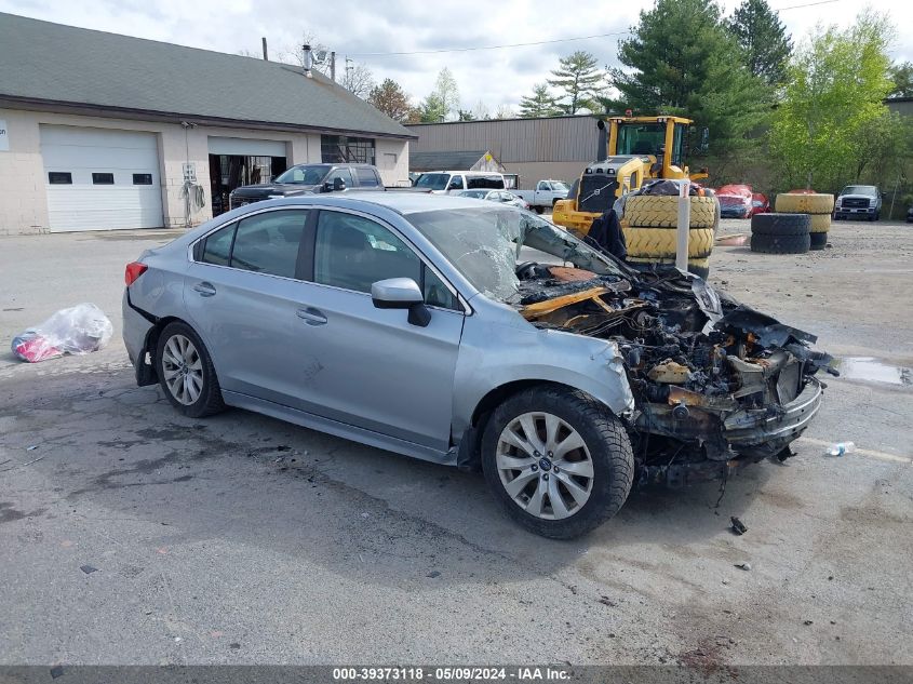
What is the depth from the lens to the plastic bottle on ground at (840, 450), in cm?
496.7
